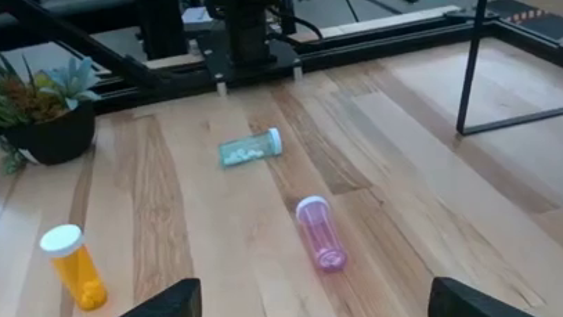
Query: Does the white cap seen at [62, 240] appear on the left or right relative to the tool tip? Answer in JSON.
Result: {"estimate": "left"}
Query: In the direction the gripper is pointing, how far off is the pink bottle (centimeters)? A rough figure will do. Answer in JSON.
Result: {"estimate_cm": 24}
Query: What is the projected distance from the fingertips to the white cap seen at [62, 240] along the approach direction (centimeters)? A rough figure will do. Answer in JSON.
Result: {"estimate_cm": 17}
